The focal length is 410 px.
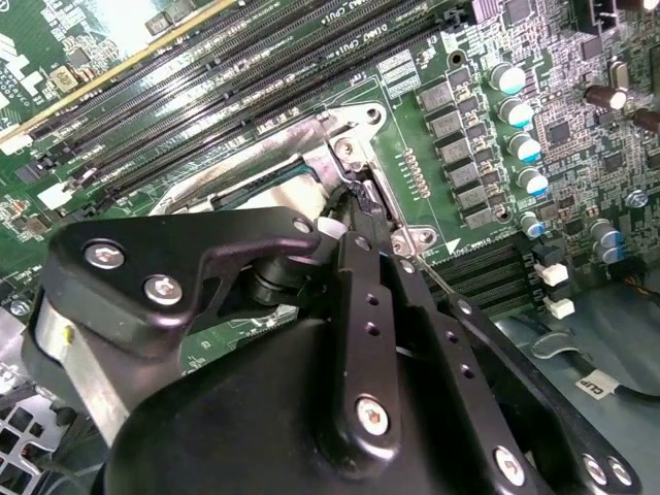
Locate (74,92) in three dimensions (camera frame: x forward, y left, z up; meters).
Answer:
(0.137, 0.086, 0.051)

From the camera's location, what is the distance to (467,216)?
0.521ft

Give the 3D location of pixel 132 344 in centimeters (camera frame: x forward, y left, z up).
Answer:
(7.1, 3.4, -1.8)

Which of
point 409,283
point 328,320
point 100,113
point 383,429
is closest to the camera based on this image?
point 383,429

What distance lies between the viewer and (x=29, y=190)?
0.158m

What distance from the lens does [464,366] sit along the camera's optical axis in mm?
88

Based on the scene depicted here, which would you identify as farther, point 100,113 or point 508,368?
point 100,113

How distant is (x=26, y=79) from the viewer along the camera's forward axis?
0.443 feet

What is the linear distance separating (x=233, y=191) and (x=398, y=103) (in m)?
0.068

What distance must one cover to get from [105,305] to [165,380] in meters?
0.016

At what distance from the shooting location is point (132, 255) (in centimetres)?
7.8

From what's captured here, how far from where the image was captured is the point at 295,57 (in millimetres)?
131

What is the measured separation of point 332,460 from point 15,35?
0.155 metres

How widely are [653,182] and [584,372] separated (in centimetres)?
8.1

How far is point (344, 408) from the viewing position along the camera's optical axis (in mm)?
64

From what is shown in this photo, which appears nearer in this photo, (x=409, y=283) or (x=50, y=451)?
(x=409, y=283)

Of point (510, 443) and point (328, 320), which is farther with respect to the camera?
point (328, 320)

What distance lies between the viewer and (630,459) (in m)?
0.137

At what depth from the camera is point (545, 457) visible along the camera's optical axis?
0.086m

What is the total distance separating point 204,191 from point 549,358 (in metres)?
0.163

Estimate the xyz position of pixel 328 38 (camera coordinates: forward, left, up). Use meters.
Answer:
(0.129, 0.000, 0.065)

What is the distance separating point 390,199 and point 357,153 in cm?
2.2

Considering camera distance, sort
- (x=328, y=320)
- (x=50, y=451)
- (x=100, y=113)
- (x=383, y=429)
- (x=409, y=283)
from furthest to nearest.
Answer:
(x=50, y=451) → (x=100, y=113) → (x=409, y=283) → (x=328, y=320) → (x=383, y=429)
